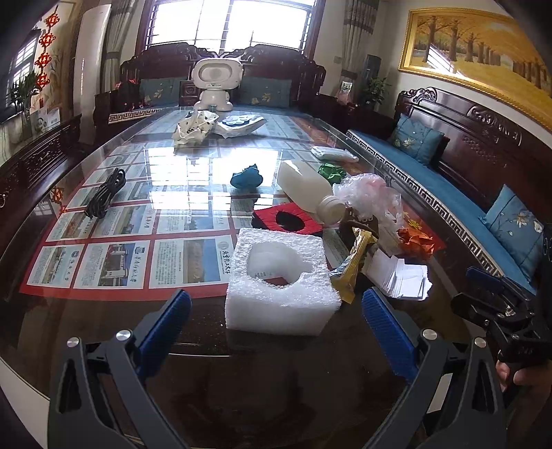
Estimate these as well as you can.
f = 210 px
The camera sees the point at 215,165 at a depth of 419 mm.
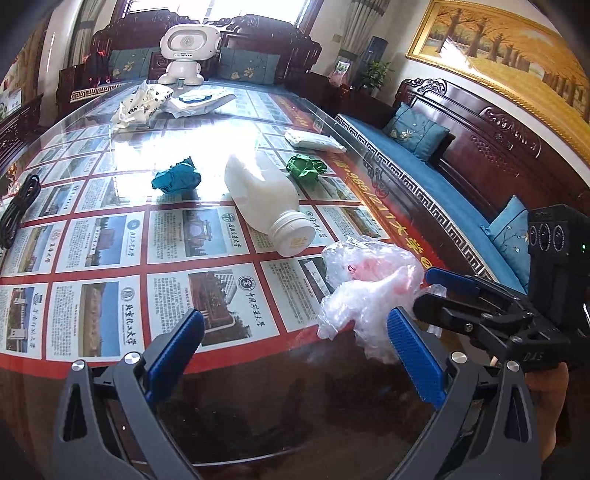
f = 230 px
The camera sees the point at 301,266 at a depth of 227 mm.
